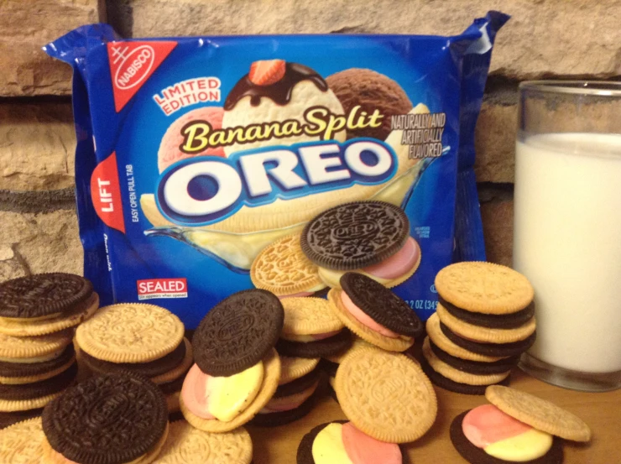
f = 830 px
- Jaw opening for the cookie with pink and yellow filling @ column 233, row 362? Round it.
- 4 cm
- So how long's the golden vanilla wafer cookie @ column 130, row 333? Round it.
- 5 cm
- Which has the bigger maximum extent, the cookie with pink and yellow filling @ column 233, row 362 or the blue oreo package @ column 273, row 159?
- the blue oreo package
